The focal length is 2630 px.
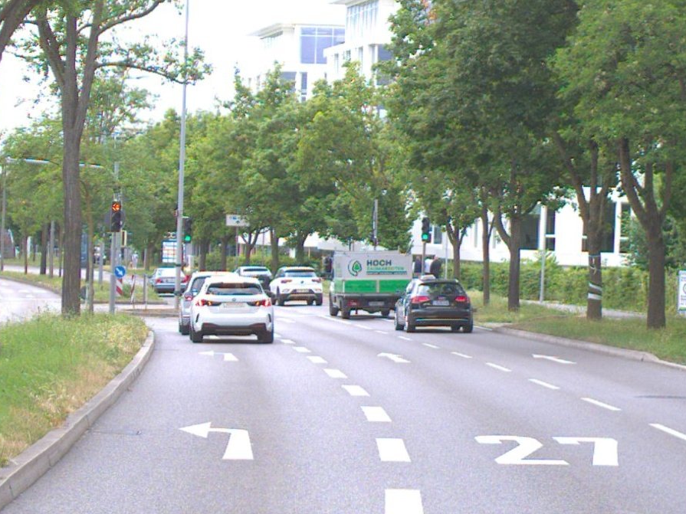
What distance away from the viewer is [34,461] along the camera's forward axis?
18.5 metres

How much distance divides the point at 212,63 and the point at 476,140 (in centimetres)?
1423

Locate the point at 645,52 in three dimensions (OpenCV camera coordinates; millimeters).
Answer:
(6427, -4313, 55911)

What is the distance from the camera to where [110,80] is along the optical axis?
5700 centimetres

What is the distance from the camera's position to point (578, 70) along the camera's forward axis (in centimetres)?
6118

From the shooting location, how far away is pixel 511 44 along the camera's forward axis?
56.5 meters

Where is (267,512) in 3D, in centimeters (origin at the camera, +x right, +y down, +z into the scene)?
(-48, 162, 1674)

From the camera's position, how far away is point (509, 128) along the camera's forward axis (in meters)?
58.8

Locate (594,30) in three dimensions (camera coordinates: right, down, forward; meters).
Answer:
(5.63, -5.05, 58.95)

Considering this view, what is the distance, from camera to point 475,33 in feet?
226

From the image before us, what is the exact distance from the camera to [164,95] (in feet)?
222

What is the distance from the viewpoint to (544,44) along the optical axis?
187 feet

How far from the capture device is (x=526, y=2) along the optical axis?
57058 millimetres

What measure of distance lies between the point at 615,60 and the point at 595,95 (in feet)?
19.1

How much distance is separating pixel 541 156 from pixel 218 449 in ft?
153
